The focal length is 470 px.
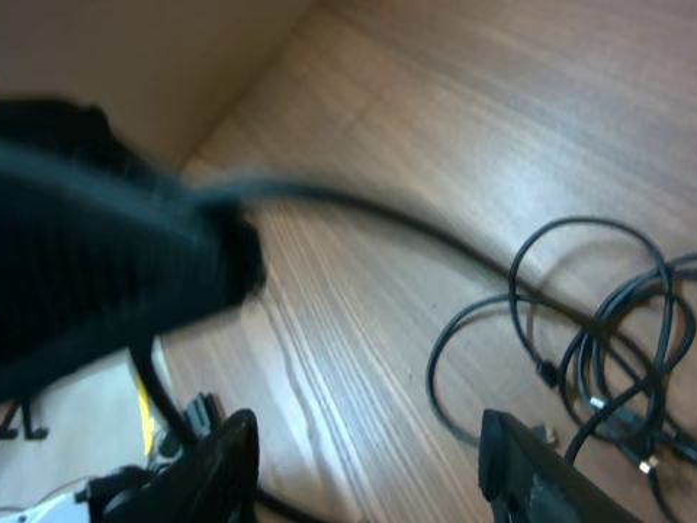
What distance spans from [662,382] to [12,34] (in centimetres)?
79.7

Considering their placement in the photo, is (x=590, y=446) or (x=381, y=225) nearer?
(x=590, y=446)

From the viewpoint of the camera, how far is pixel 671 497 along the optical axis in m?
0.302

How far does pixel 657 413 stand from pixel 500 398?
0.115 metres

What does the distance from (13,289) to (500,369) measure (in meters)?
0.369

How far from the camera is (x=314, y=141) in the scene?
2.089ft

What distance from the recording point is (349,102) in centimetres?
62.0

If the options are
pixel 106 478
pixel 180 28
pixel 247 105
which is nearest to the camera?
pixel 106 478

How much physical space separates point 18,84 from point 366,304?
0.554 metres

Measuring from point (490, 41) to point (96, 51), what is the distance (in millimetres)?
522

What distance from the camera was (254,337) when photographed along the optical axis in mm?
586

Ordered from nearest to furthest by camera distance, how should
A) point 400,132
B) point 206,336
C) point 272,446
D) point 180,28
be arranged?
point 272,446 → point 400,132 → point 206,336 → point 180,28

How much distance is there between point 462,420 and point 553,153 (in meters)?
0.258

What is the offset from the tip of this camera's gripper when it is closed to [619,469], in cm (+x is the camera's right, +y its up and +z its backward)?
(18.9, -11.5, -22.9)

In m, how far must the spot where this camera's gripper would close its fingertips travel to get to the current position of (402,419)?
0.361

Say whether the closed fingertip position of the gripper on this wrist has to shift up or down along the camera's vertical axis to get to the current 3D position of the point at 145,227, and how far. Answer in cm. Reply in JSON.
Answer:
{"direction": "up", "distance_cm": 4.1}

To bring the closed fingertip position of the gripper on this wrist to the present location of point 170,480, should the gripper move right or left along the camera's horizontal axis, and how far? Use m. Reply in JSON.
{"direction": "left", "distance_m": 0.030}

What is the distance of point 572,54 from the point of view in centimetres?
45.0

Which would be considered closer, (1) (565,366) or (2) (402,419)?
(1) (565,366)

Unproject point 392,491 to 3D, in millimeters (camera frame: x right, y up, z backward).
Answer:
(40, -207, -420)

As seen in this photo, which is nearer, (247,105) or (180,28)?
(180,28)

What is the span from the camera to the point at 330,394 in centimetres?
49.2

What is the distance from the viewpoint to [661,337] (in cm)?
33.2

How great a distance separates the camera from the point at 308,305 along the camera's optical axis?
1.803 feet

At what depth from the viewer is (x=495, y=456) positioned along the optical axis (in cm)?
8.7

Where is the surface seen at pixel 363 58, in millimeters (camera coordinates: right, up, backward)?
(22, 273, -633)

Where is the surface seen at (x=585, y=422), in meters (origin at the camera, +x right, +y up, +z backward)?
(0.180, -0.121, -0.343)
